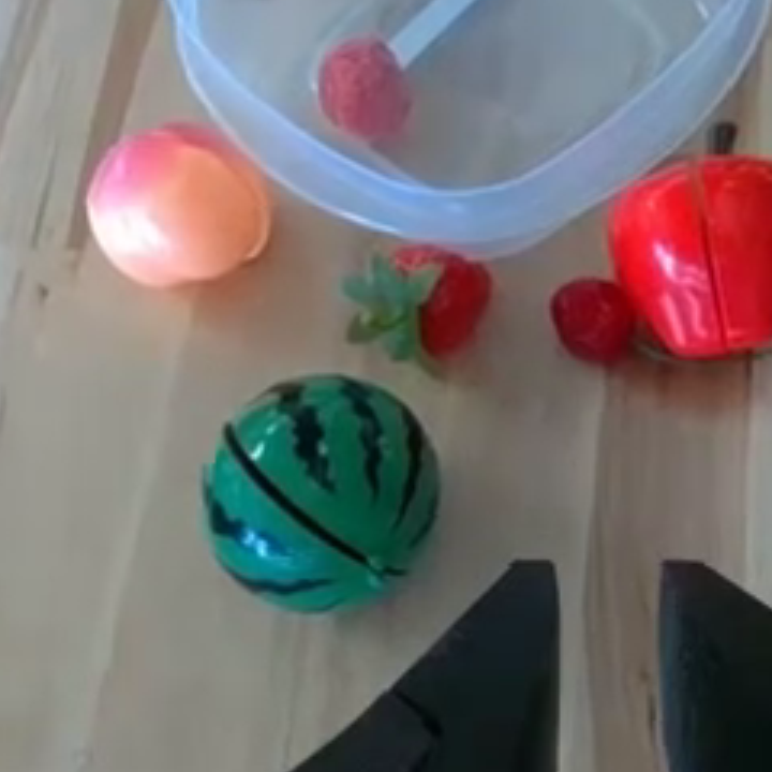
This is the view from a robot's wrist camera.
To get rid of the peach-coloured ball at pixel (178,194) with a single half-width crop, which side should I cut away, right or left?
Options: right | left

left

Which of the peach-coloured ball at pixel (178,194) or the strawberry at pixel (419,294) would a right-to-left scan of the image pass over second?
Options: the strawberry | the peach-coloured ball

the peach-coloured ball

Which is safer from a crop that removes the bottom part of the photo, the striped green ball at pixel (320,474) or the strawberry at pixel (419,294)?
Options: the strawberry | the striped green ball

the strawberry

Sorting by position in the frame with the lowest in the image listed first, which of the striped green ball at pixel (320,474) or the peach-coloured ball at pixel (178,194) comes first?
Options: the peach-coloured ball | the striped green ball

the striped green ball

